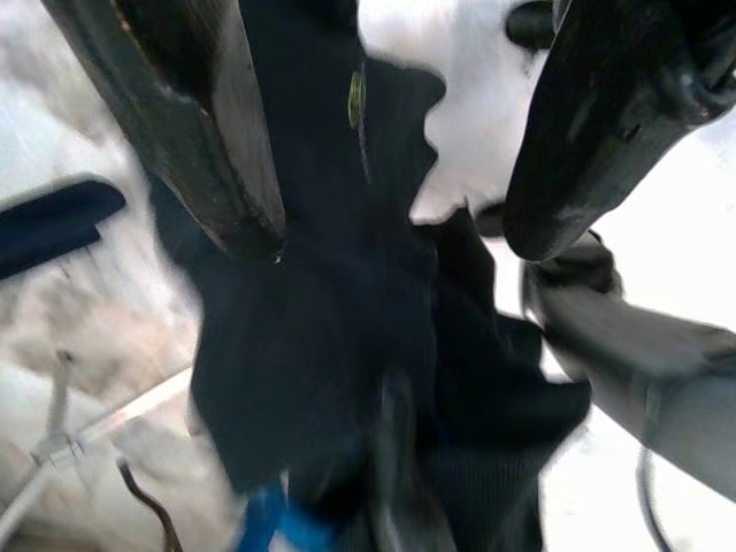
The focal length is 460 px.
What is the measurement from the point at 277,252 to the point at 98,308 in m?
1.034

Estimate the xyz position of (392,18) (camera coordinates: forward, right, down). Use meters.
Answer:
(0.697, 0.037, -0.405)

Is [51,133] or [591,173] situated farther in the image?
[51,133]

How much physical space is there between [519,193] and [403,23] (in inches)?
28.13

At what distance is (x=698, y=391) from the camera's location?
23.9cm

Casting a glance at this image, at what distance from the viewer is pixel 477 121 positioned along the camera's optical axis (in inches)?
28.82

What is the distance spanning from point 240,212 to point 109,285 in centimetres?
101.6

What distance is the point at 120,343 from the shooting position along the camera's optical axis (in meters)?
1.003

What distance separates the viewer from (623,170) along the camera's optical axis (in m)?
0.066

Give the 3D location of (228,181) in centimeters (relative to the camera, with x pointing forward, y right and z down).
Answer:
(6.8, -2.1, -1.5)

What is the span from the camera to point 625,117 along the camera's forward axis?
6.0 centimetres

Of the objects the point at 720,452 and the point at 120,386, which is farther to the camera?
the point at 120,386

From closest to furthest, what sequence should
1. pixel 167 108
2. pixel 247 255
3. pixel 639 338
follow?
pixel 167 108
pixel 247 255
pixel 639 338

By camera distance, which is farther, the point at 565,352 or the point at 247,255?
the point at 565,352

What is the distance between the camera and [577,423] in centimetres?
16.9

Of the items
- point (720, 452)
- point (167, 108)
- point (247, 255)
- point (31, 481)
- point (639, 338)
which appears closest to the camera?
point (167, 108)

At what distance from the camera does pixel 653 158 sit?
0.211ft

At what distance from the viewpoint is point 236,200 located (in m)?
0.072

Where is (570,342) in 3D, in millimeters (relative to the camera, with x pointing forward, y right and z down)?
(347, 154, 45)

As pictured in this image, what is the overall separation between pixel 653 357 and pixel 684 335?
29 millimetres

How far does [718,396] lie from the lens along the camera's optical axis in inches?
9.06

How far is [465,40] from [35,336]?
42.28 inches

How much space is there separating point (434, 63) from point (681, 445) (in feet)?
2.071
